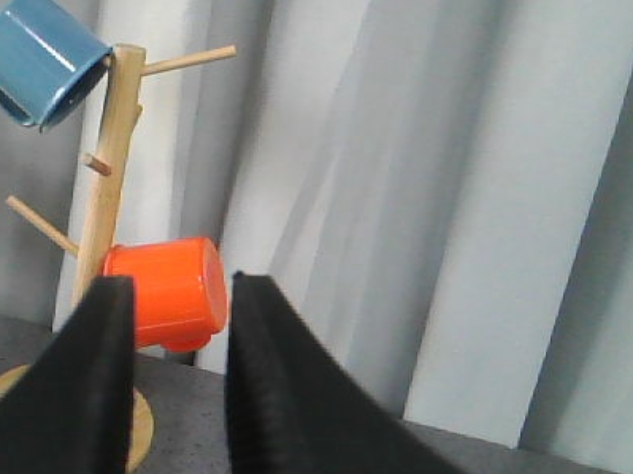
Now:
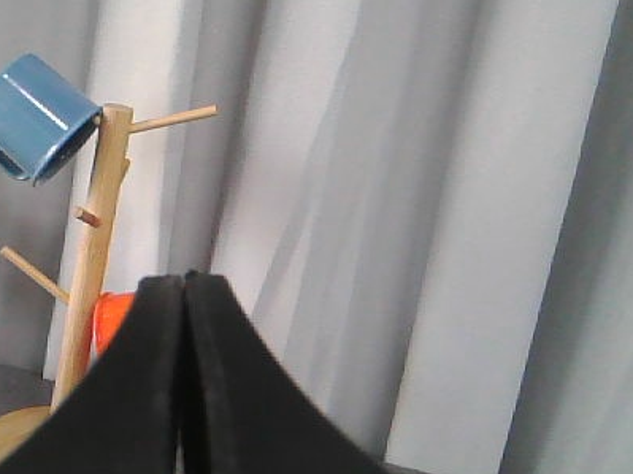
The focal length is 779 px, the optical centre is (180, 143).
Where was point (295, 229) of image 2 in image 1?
[316, 179]
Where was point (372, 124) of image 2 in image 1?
[399, 68]
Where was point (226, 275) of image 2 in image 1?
[241, 227]
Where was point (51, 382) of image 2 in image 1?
hidden
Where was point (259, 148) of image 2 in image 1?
[278, 93]
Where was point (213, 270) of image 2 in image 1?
[228, 222]
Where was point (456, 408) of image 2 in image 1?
[480, 364]
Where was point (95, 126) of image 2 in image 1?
[105, 68]
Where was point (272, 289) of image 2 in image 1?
[290, 240]
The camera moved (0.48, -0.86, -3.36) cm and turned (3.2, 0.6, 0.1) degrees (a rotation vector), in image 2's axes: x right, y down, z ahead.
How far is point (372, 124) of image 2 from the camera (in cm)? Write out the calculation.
Match in image 1: (399, 68)
Lens distortion: small
Corrected for the turn = (399, 68) rotated by (-3.2, -0.6, -0.1) degrees = (389, 112)
Shift in x = 389 - 372 = 17 px
Pixels from centre = 389 - 180 = 209 px
Depth = (focal length × move right - pixels from centre × move ahead) / shift = (779 × 0.48 - 209 × (-3.36)) / 17 = (373.92 - (-702.24)) / 17 = 1076.16 / 17 = 63.3 cm
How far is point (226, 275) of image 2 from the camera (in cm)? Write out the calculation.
Match in image 1: (241, 227)
Lens distortion: small
Corrected for the turn = (241, 227) rotated by (-3.2, -0.6, -0.1) degrees = (233, 271)
Shift in x = 233 - 226 = 7 px, too small to triangulate
Estimated depth ≈ 68.4 cm
